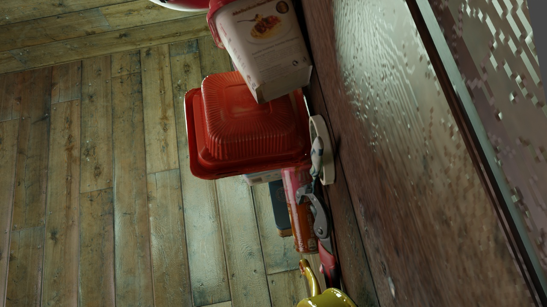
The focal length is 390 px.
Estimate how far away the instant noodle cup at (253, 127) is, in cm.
56.7
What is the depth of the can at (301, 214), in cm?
63.7
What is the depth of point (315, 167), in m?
0.460
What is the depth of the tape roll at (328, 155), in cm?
48.2
